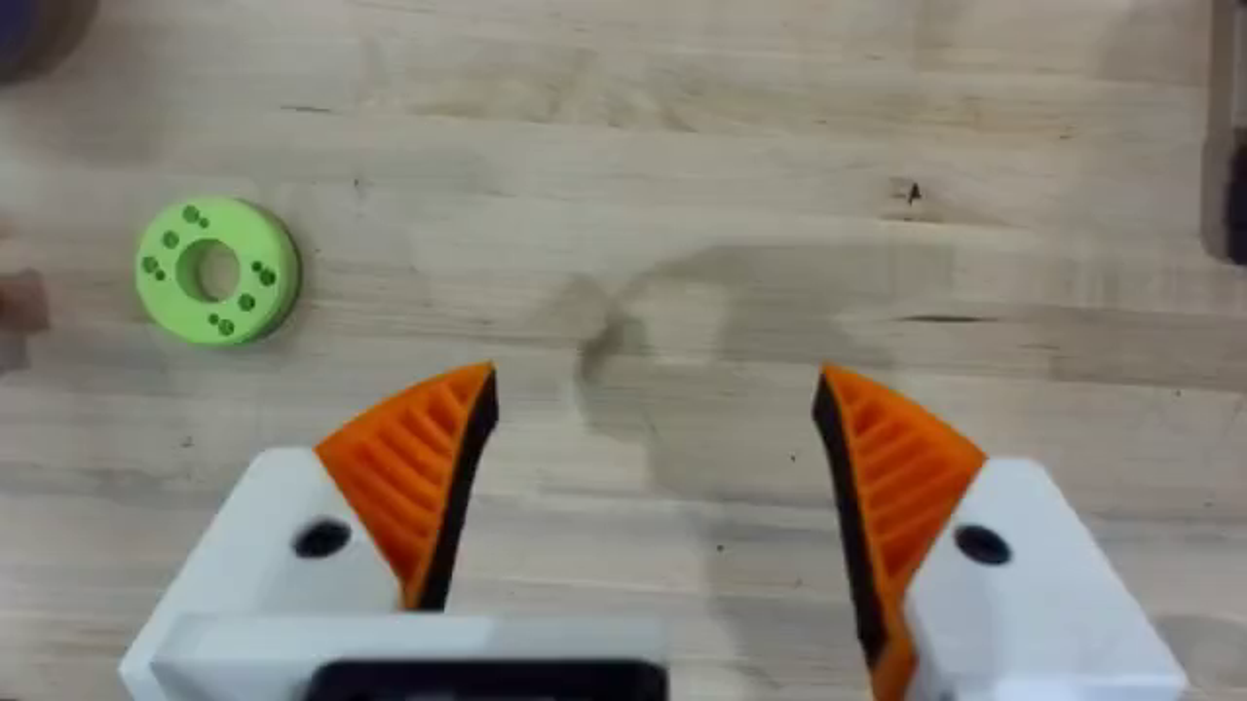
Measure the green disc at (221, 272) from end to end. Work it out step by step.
True size: about 9.4 cm
Endpoints: (135, 272), (299, 272)
Apparent size = 299 - 135 = 164 px
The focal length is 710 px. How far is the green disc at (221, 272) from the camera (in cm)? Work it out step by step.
Distance from the camera = focal length * true size / apparent size = 710 * 9.4 / 164 = 40.7 cm
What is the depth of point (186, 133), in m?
0.434
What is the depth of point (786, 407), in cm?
43.6
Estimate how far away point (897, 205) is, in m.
0.430
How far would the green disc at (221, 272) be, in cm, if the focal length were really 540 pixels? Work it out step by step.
Distance from the camera = focal length * true size / apparent size = 540 * 9.4 / 164 = 31.0 cm
